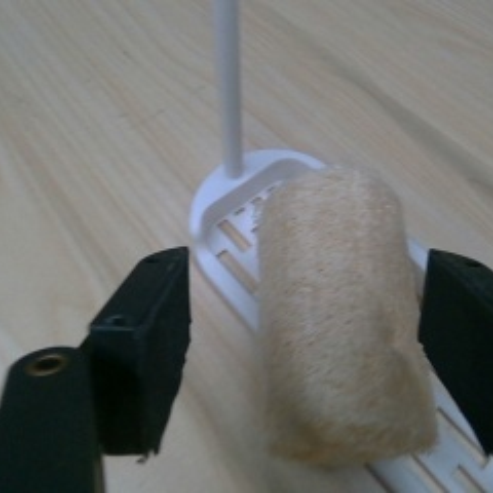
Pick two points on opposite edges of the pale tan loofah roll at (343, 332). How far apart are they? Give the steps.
True size ≈ 8.3 cm
Edge pixels: (328, 171), (355, 462)
Size in the image = sqrt((355 - 328)^2 + (462 - 171)^2) = 292 px
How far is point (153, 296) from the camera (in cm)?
7.9
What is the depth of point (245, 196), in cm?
18.8
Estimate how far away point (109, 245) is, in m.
0.18
